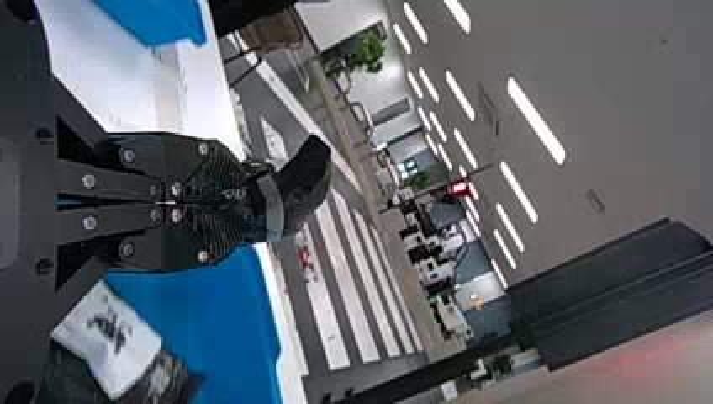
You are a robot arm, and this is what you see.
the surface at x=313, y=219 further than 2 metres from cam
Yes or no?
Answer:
Yes.
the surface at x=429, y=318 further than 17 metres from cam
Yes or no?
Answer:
No.
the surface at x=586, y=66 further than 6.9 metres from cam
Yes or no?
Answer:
No.
